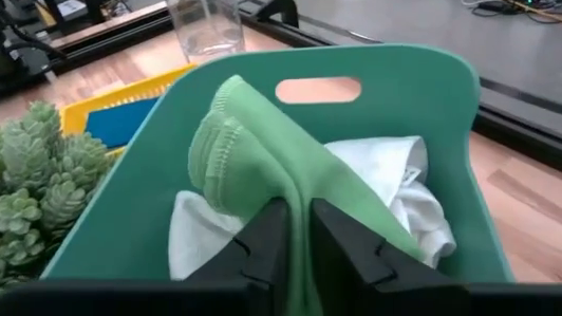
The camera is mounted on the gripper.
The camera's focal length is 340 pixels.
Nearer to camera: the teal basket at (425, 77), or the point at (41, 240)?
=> the point at (41, 240)
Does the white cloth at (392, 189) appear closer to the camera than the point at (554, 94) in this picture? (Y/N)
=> Y
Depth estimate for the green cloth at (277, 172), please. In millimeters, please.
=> 101 mm
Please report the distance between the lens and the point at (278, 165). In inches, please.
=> 4.0 in
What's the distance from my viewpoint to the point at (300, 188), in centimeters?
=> 10.3 cm
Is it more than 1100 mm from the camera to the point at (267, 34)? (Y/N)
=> N
